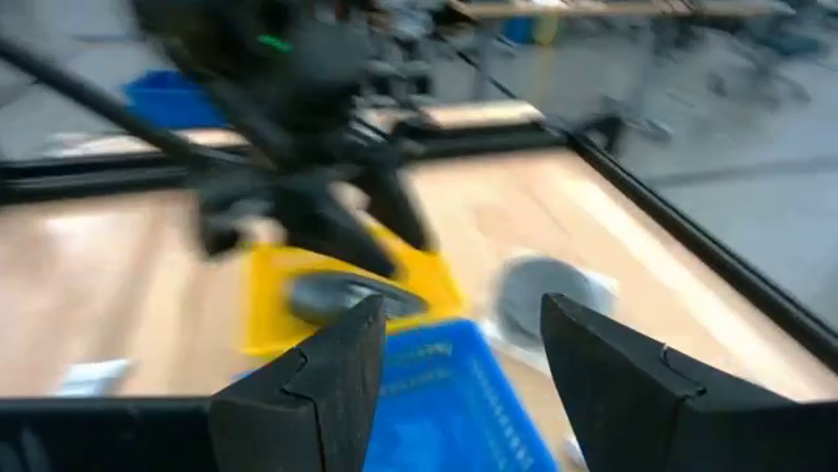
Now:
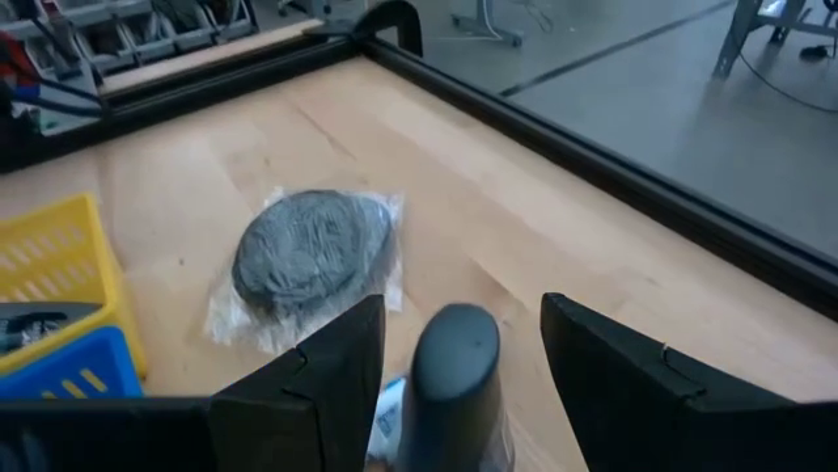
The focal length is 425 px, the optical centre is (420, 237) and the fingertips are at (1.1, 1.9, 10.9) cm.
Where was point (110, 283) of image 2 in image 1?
[458, 290]
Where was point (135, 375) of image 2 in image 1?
[491, 355]
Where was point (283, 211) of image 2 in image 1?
[533, 268]
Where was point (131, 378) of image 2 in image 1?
[488, 357]
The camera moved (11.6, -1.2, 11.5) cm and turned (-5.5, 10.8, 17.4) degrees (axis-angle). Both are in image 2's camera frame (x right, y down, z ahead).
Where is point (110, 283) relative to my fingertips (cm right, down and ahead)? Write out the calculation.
Same point in image 1: (458, 290)
Lens distortion: small
Corrected for the turn = (458, 290) rotated by (5.5, -10.8, -17.4) degrees = (387, 248)
Shift in x = 387 - 110 = 277 px
Pixels from centre = 387 - 420 = -33 px
Depth = (focal length · move right - pixels from centre · move ahead) / shift = (425 · 11.6 - (-33) · 11.5) / 277 = (4930 - (-379.5)) / 277 = 5309.5 / 277 = 19.2 cm
Right of the camera ≈ -14.2 cm
Down from the camera ≈ 2.1 cm
From the fingertips = (right, down, depth) - fingertips = (-14.2, 2.1, 19.2) - (1.1, 1.9, 10.9) = (-15.3, 0.2, 8.3) cm
Would closing now pinch that exact spot? no
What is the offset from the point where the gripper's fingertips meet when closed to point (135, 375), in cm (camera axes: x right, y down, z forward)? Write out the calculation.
Same point in image 1: (491, 355)
Lens distortion: small
Corrected for the turn = (491, 355) rotated by (5.5, -10.8, -17.4) degrees = (435, 297)
Shift in x = 435 - 135 = 300 px
Pixels from centre = 435 - 420 = 15 px
Depth = (focal length · move right - pixels from centre · move ahead) / shift = (425 · 11.6 - 15 · 11.5) / 300 = (4930 - 172.5) / 300 = 4757.5 / 300 = 15.9 cm
Right of the camera = (x - centre x) · depth / focal length = (135 - 420) · 15.9 / 425 = -10.7 cm
Down from the camera = (y - centre y) · depth / focal length = (375 - 237) · 15.9 / 425 = 5.2 cm
From the fingertips = (right, down, depth) - fingertips = (-10.7, 5.2, 15.9) - (1.1, 1.9, 10.9) = (-11.8, 3.3, 5.0) cm
Would closing now pinch that exact spot? no
